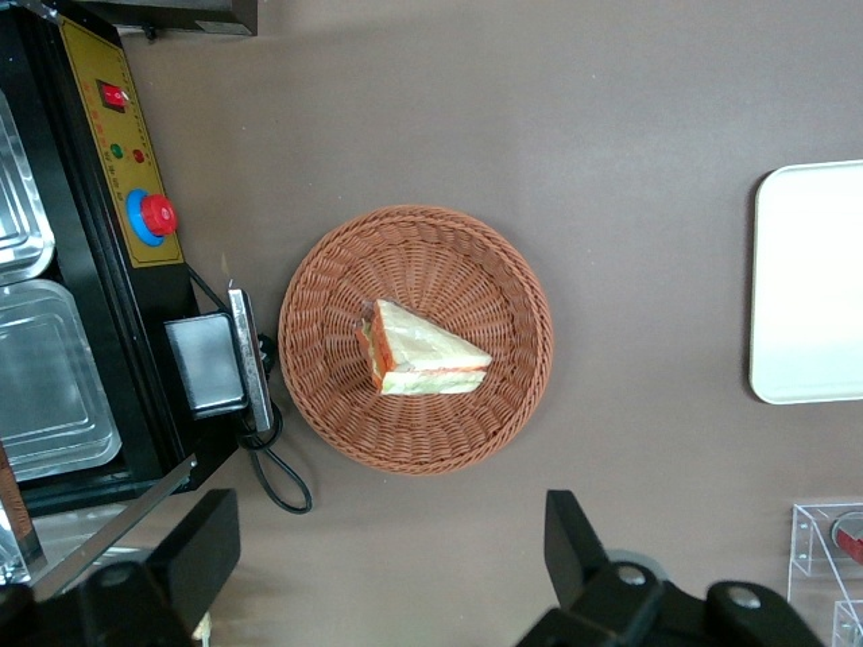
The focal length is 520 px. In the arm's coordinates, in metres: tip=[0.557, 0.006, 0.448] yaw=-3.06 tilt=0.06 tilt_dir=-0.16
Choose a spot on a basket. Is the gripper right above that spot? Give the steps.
Basket: pixel (331, 271)
Where the gripper would land: (442, 319)
Gap right in the image ≈ -0.120 m
Gap up in the image ≈ 0.054 m
Image right, in the arm's axes = (cos(yaw), sin(yaw)) = (cos(-3.06), sin(-3.06)) = (-0.997, -0.082)
Image up, in the arm's axes = (-sin(yaw), cos(yaw)) = (0.082, -0.997)
Move = gap right · image right + gap up · image up = -0.120 · (-0.997, -0.082) + 0.054 · (0.082, -0.997) = (0.124, -0.044) m
Goal = tip + move = (0.557, 0.006) + (0.124, -0.044) = (0.681, -0.038) m
Length of the move = √(0.124² + (-0.044)²) = 0.132 m
Lined up (within 0.02 m)? 0.132 ≥ 0.02, so no
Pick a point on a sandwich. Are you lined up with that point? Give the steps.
Sandwich: pixel (421, 353)
Where the gripper would land: (442, 319)
Gap right in the image ≈ -0.018 m
Gap up in the image ≈ -0.023 m
Image right, in the arm's axes = (cos(yaw), sin(yaw)) = (cos(-3.06), sin(-3.06)) = (-0.997, -0.082)
Image up, in the arm's axes = (-sin(yaw), cos(yaw)) = (0.082, -0.997)
Move = gap right · image right + gap up · image up = -0.018 · (-0.997, -0.082) + (-0.023) · (0.082, -0.997) = (0.016, 0.024) m
Goal = tip + move = (0.557, 0.006) + (0.016, 0.024) = (0.573, 0.030) m
Length of the move = √(0.016² + 0.024²) = 0.029 m
Lined up (within 0.02 m)? 0.029 ≥ 0.02, so no
